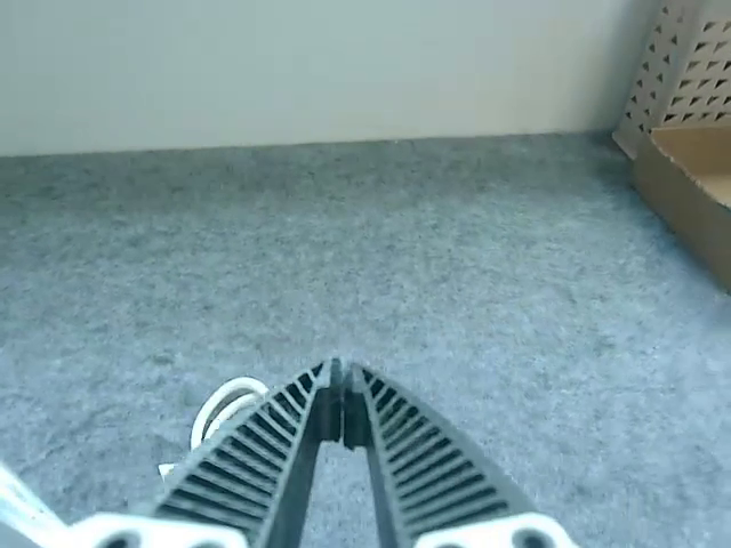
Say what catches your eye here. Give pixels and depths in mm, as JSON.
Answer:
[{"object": "cardboard box", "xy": [685, 150], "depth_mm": 468}]

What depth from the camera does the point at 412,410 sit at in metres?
0.11

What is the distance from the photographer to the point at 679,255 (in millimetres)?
403

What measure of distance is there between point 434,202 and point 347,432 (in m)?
0.34

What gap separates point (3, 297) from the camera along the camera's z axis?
1.150 ft

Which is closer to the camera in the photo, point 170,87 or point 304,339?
point 304,339

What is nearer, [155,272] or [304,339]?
[304,339]

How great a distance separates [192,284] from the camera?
36.2 cm

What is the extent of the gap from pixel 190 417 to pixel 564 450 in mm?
204

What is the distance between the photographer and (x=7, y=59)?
0.43 metres

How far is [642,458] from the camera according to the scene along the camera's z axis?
274 mm

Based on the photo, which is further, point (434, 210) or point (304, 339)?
point (434, 210)

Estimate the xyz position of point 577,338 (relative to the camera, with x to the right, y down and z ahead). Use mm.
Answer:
(128, 41, 334)

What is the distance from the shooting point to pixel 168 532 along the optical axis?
7.2 cm

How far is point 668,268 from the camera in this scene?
1.283 ft

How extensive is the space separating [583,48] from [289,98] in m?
0.28

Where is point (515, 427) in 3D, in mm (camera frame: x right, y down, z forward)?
(75, 84, 283)

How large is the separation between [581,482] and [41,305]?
0.35 meters
